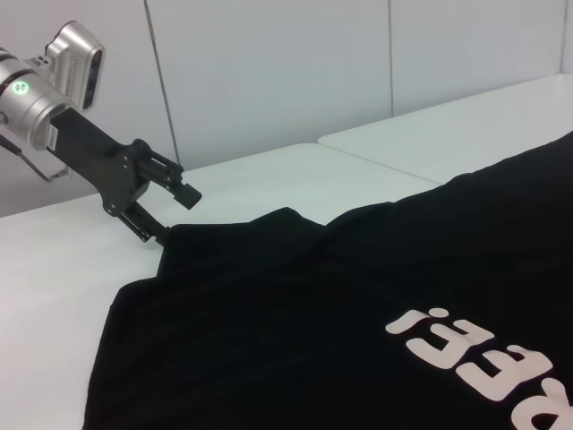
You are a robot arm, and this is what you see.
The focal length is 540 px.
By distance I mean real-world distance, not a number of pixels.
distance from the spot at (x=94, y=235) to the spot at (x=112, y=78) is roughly 10.8 in
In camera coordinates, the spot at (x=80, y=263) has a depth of 21.8 in.
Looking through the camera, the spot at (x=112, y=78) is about 30.7 in away.
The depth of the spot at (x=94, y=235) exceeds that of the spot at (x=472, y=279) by 7.4 in.
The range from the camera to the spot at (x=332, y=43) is 35.3 in.
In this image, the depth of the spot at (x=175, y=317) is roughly 16.6 in.
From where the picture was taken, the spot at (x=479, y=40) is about 39.8 in away.
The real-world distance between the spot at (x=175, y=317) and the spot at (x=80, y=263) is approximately 7.2 in.
